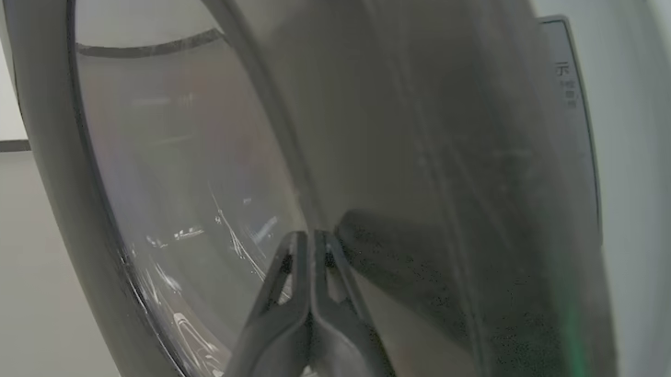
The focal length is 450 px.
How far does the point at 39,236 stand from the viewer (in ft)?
3.276

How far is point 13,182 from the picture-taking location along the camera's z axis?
1235 millimetres

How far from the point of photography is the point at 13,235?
1.003m

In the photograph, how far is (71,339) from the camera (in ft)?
2.443
